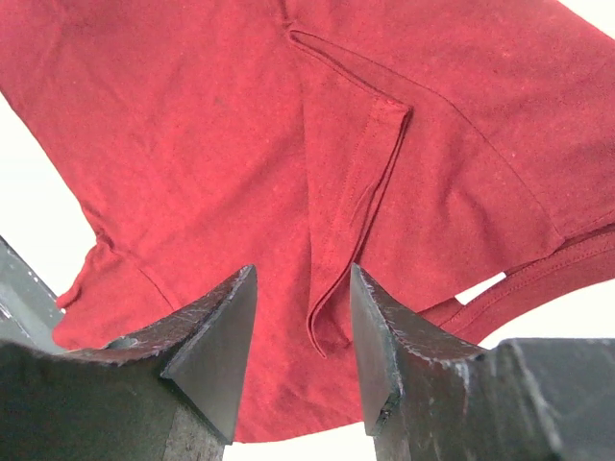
Q: Of the two sideways gaps around the cloth at (184, 125), is the gap to the left border the smaller one?
a: no b: yes
A: b: yes
Q: To keep the part of the cloth at (184, 125) in view, which half of the photo should you cover, the right or left?
a: left b: right
A: b: right
